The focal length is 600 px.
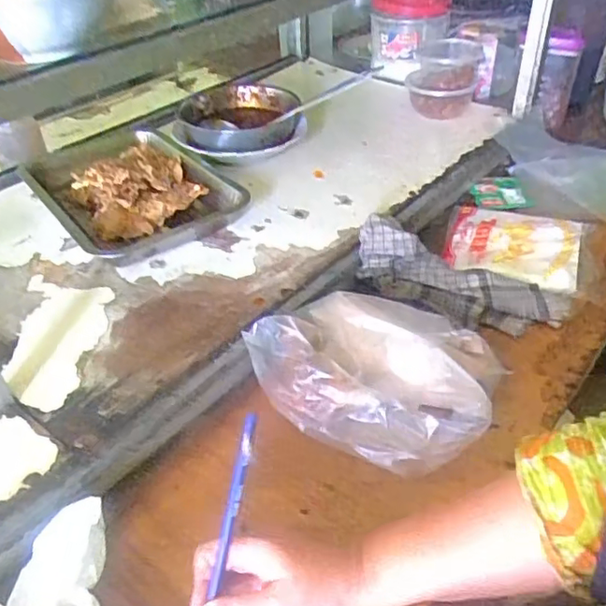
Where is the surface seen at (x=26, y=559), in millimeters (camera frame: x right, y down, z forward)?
(-203, 189, 442)

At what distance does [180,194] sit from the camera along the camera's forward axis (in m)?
0.760

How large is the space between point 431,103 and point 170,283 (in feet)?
1.815

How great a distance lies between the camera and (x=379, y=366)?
0.551m

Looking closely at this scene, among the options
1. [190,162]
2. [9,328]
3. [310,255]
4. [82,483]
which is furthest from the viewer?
[190,162]

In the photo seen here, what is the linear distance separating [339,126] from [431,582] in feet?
2.337

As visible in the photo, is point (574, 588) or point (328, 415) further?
point (328, 415)

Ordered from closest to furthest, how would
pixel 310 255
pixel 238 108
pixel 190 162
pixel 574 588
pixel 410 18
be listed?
pixel 574 588 → pixel 310 255 → pixel 190 162 → pixel 238 108 → pixel 410 18

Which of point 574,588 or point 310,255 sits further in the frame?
point 310,255

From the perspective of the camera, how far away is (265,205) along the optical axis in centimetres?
76.2

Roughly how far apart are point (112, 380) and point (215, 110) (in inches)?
20.75

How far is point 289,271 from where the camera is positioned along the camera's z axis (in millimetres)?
667

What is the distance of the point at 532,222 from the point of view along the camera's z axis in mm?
769

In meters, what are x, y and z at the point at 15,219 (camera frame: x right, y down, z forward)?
(-0.362, -0.105, 0.757)

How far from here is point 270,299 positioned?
0.635 m

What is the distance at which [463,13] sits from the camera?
1.122 meters

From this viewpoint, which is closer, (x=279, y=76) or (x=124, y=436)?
(x=124, y=436)

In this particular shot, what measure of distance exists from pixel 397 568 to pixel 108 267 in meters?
0.456

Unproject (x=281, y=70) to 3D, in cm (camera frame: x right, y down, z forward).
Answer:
(-4.1, -43.7, 113.0)

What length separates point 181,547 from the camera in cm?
48.0

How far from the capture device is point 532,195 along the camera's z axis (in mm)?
847

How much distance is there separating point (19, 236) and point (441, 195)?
1.764 feet

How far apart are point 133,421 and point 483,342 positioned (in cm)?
33.6
